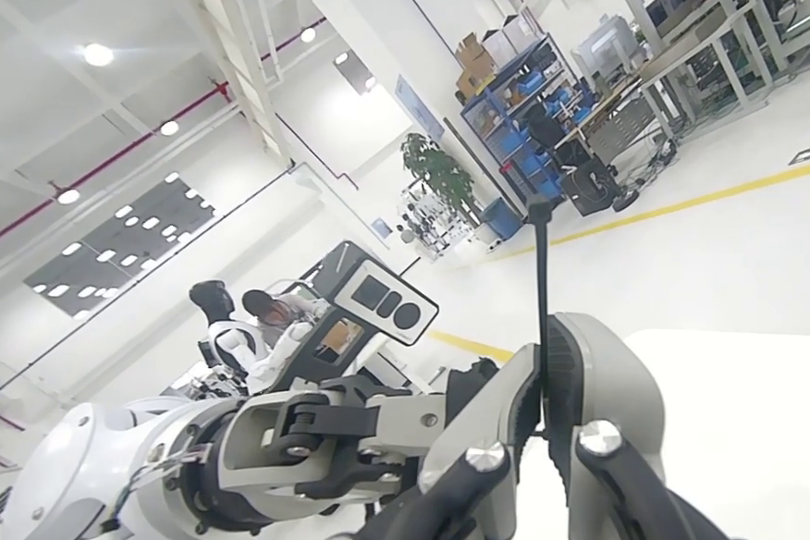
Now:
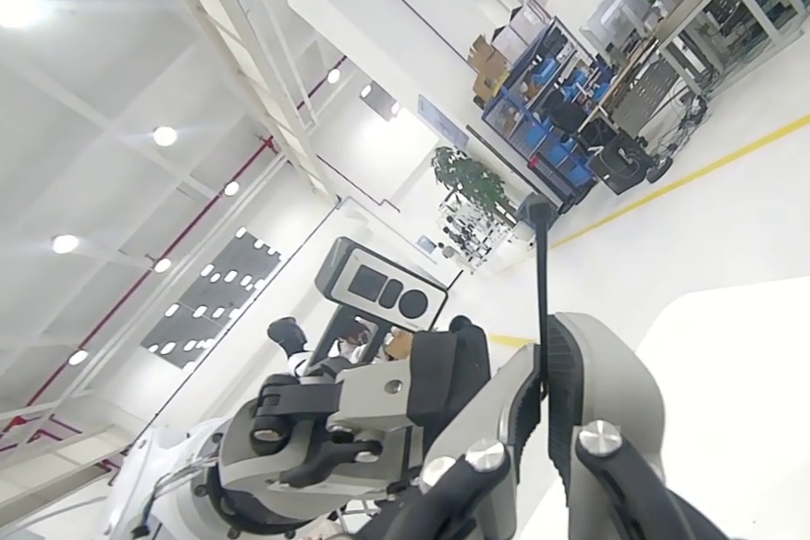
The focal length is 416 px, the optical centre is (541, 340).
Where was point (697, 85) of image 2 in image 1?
[670, 129]
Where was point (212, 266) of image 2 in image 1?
[130, 208]
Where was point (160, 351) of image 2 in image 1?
[48, 293]
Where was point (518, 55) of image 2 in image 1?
[506, 61]
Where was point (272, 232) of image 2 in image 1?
[209, 184]
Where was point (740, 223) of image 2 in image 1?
[692, 264]
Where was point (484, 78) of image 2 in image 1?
[470, 75]
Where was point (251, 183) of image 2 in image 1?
[194, 127]
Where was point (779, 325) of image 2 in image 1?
[727, 373]
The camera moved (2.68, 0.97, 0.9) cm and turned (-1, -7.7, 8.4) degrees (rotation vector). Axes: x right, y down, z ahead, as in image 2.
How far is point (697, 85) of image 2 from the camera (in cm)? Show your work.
Match in image 1: (670, 129)
Lens distortion: small
With the camera's turn undone = (670, 129) rotated by (1, 7.7, -8.4) degrees = (700, 88)
Shift in x = 700 - 697 = 3 px, too small to triangulate
Depth ≈ 367.3 cm
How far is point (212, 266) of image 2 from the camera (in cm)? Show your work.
Match in image 1: (130, 208)
Lens distortion: small
With the camera's turn undone = (130, 208) rotated by (1, 7.7, -8.4) degrees = (214, 266)
Shift in x = 214 - 212 = 2 px, too small to triangulate
Depth ≈ 715.7 cm
